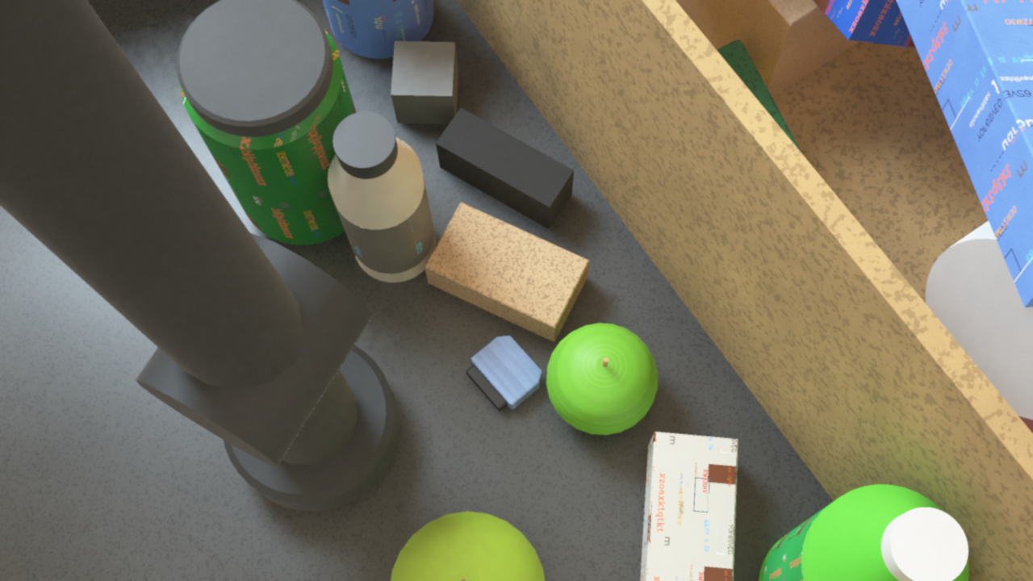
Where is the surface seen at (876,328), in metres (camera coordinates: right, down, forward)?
(0.145, 0.015, 0.488)

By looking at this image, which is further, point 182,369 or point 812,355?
point 812,355

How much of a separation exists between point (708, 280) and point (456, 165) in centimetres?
16.9

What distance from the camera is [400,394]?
26.90 inches

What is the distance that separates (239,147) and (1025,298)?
0.359 metres

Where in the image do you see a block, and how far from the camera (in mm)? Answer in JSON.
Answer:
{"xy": [504, 168], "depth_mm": 692}

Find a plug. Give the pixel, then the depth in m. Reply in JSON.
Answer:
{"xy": [504, 373], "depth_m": 0.675}

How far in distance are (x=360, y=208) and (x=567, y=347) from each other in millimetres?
131

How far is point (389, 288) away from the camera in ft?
2.310

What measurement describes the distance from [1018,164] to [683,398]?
259 millimetres

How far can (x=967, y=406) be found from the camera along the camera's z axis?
45.6cm

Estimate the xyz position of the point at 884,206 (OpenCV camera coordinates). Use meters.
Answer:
(0.216, -0.049, 0.714)

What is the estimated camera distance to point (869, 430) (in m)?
0.557

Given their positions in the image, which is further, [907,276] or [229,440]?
[907,276]

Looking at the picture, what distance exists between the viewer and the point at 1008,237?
1.567ft

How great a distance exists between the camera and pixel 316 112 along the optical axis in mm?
590

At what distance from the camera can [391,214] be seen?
2.017ft

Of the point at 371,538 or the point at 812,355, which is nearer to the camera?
the point at 812,355

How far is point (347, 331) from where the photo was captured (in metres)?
0.520
